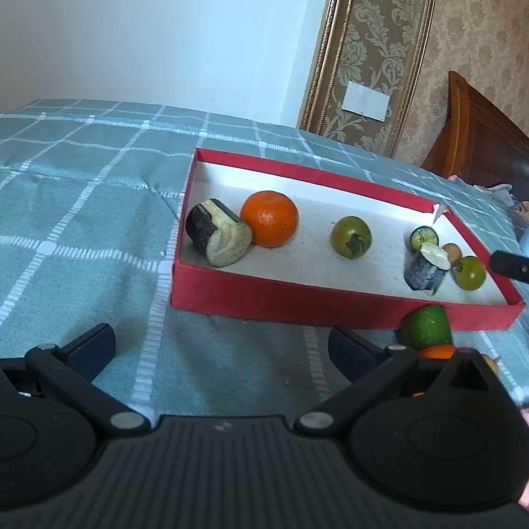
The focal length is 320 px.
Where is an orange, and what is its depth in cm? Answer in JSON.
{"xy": [270, 212], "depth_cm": 22.7}
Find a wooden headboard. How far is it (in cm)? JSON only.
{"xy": [480, 145], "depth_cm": 97.5}
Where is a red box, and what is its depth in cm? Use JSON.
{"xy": [232, 292], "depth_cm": 16.9}
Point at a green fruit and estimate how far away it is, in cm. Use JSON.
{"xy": [350, 238], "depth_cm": 23.8}
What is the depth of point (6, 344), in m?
0.13
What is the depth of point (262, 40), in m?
0.74
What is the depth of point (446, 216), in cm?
33.8
